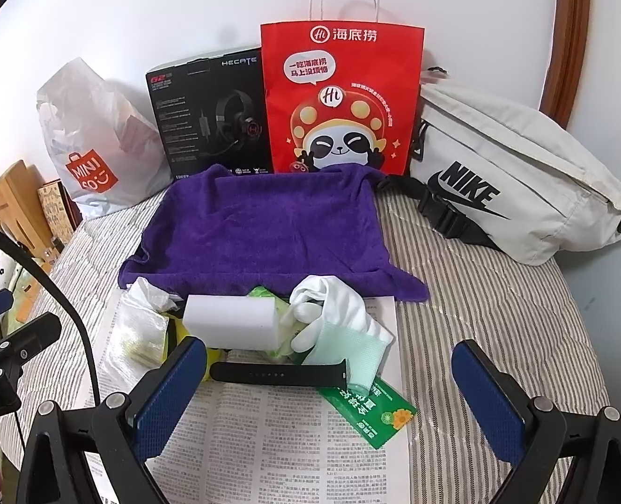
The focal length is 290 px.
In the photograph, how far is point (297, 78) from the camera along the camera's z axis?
369 millimetres

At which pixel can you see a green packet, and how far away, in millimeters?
(371,407), 233 millimeters

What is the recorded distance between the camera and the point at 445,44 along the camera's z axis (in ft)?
1.234

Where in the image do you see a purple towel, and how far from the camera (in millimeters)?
[268, 230], 405 millimeters

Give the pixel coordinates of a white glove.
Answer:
[338,309]

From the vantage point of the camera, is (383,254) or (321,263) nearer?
(383,254)

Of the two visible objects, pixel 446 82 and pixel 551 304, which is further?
pixel 446 82

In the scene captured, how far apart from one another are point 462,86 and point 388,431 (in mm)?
448

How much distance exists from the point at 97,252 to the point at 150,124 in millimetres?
258

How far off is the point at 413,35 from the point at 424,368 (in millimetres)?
420

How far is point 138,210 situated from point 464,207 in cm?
57.1

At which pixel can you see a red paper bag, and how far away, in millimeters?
(343, 98), 381 millimeters

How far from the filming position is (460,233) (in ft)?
1.240

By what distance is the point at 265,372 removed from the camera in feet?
0.843

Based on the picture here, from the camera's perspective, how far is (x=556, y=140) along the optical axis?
0.235 metres

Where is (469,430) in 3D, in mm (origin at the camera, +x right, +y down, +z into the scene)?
(150, 172, 205)

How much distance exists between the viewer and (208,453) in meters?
0.206

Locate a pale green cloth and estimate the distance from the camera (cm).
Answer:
(347, 356), 26.0 cm

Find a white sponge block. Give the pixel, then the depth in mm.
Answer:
(230,323), 230 mm

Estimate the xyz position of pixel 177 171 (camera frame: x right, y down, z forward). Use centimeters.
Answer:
(-26.2, -15.7, 50.4)

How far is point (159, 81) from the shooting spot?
370 mm

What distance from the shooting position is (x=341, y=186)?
44.3 cm

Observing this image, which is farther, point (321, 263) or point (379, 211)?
point (379, 211)
